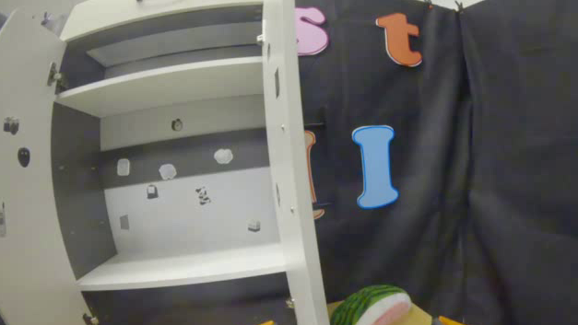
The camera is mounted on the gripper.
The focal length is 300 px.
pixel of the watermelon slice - <368, 316>
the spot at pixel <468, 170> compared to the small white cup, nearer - not in view
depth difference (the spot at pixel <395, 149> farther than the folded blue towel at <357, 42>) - not in this picture
